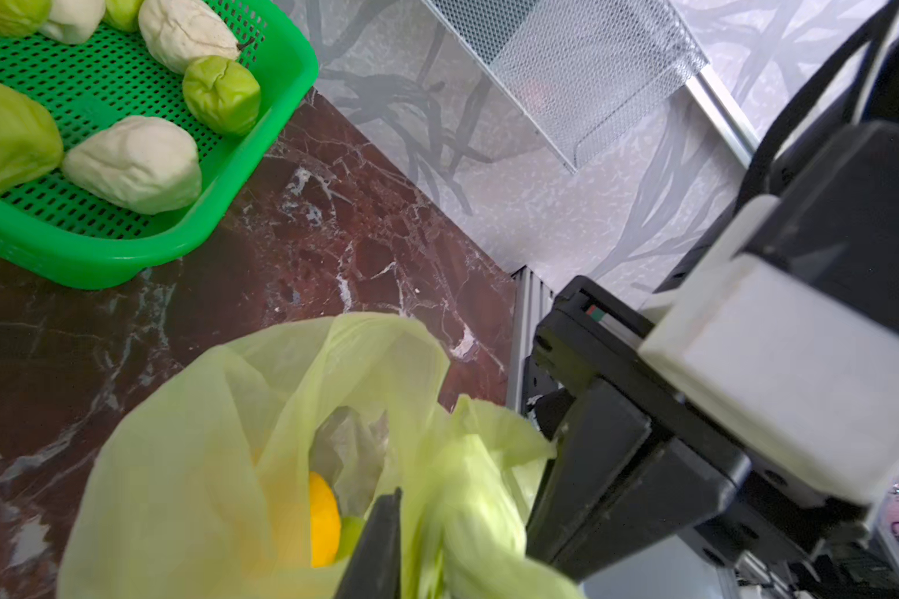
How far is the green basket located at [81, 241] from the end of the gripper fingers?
about 22.4 centimetres

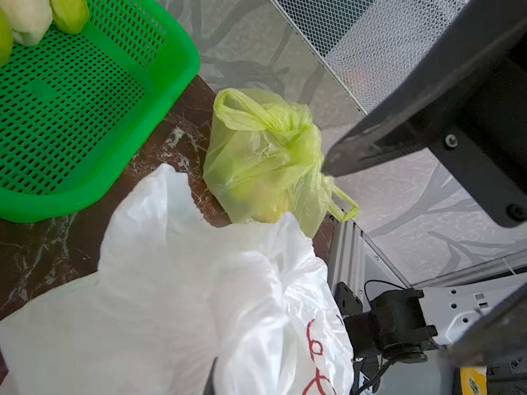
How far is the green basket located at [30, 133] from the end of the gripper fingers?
about 34.5 centimetres

